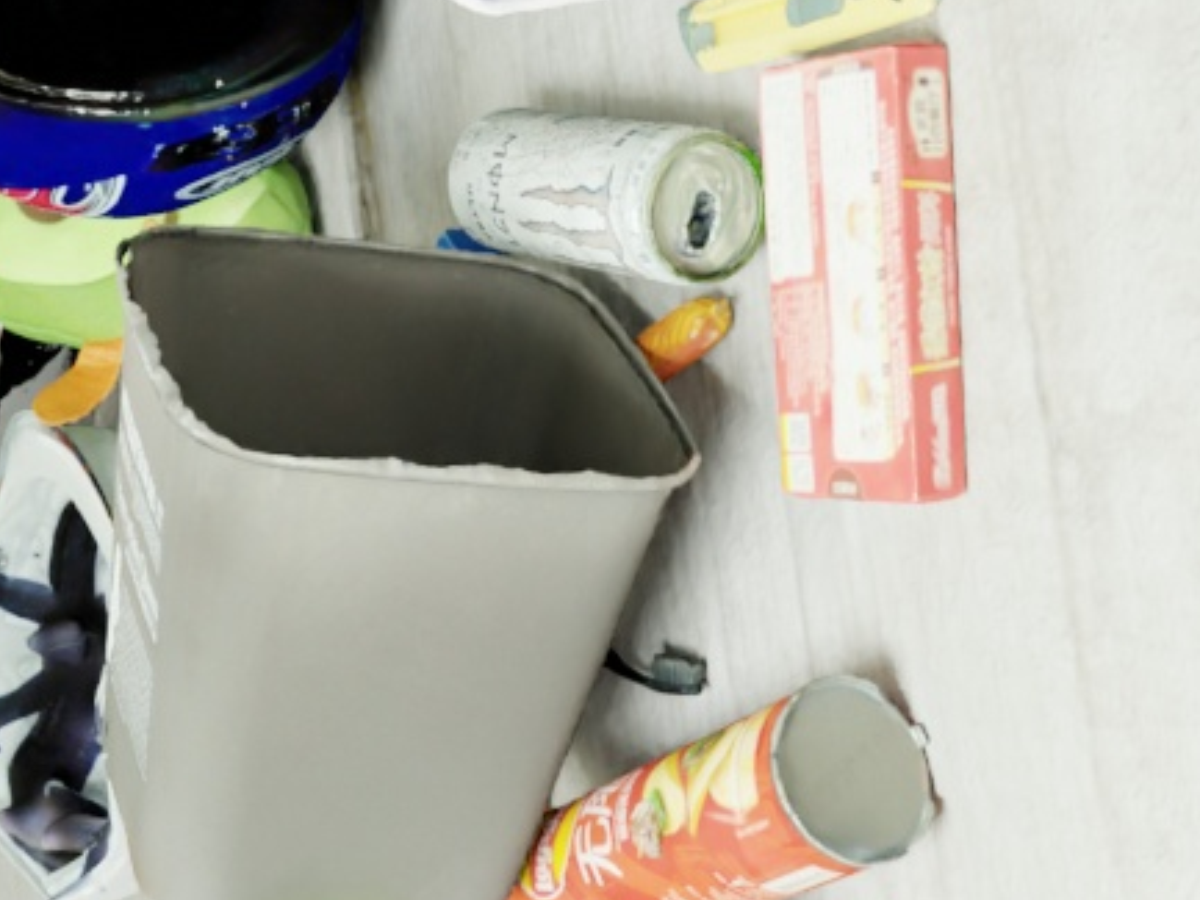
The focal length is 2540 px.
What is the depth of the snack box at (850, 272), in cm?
87.5
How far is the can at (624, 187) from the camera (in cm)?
97.5
